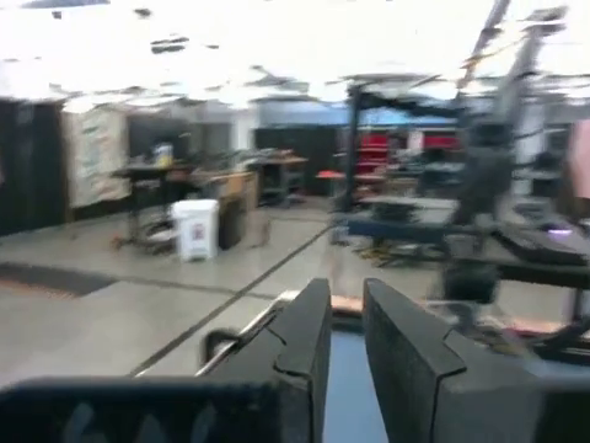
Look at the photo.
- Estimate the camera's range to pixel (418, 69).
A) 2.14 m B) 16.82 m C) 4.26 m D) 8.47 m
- C
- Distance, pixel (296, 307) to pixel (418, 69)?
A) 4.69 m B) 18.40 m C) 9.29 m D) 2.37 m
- A
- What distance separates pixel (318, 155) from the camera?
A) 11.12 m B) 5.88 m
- B
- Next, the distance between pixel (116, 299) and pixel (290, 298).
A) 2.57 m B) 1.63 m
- A
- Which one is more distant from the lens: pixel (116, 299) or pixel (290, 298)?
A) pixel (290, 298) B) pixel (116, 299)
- B
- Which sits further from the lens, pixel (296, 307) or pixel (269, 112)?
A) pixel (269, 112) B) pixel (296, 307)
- A
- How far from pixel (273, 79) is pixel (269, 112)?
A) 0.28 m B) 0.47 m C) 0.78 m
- B
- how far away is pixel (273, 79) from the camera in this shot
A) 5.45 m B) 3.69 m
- A
